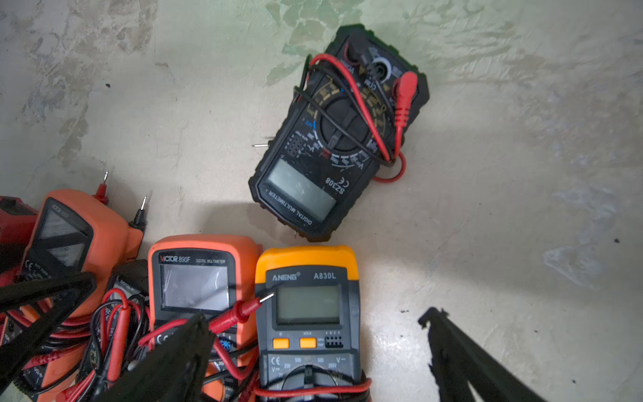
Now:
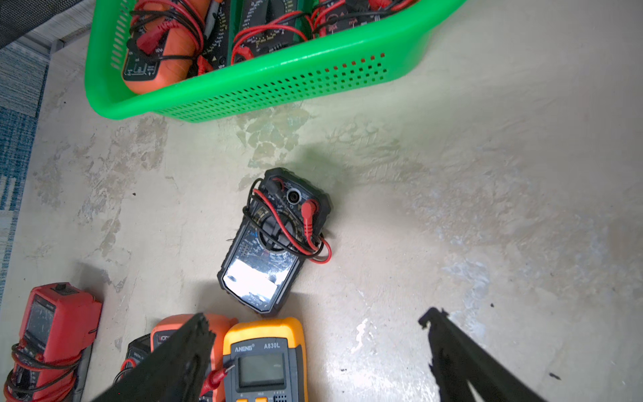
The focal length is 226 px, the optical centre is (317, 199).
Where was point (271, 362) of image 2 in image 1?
[321, 297]
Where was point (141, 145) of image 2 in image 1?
[117, 17]
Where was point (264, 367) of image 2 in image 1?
[311, 301]
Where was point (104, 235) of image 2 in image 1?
[65, 138]
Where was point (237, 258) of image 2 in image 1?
[282, 159]
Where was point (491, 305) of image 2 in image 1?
[616, 240]
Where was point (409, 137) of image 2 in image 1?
[529, 21]
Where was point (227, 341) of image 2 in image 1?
[261, 266]
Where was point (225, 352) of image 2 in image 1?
[258, 280]
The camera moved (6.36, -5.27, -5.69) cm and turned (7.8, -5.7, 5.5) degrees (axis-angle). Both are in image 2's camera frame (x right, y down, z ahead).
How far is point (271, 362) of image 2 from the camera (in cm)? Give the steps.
Same point in image 1: (321, 297)
Lens distortion: small, but non-square pixels can throw off triangulation
Estimated depth ≈ 19.3 cm
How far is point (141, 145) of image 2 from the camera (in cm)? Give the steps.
Same point in image 1: (117, 17)
Lens distortion: small, but non-square pixels can throw off triangulation
Estimated depth ≈ 35.5 cm
